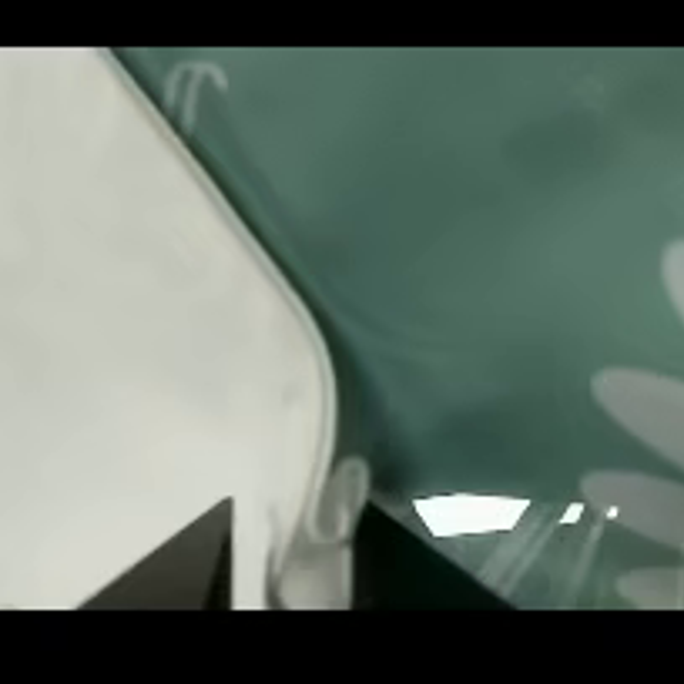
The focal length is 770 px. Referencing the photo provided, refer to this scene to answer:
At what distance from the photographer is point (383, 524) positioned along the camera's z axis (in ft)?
0.537

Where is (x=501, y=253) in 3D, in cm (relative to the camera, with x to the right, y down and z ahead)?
(2.3, -1.3, 11.2)

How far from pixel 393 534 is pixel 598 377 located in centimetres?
6.7

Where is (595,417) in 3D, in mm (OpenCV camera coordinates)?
(38, 11, 118)

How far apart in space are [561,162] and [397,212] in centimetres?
2.5

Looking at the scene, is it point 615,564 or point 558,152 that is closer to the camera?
point 558,152

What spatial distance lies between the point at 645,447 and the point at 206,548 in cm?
8.7

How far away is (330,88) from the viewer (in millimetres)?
111

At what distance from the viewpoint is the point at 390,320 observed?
0.433ft

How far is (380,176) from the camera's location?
114 millimetres

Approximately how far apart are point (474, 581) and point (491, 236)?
0.224 feet

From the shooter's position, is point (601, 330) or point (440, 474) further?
point (440, 474)

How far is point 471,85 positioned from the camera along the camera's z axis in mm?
99

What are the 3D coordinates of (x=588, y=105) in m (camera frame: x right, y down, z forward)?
(0.029, -0.028, 0.095)

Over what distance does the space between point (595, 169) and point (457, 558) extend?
85 millimetres

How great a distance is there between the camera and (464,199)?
0.111 m

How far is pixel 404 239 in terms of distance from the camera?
0.121 metres

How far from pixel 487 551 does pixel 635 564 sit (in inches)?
1.07

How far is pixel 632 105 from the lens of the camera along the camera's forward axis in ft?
0.305

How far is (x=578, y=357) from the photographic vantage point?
0.375 ft

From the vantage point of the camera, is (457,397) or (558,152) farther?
(457,397)
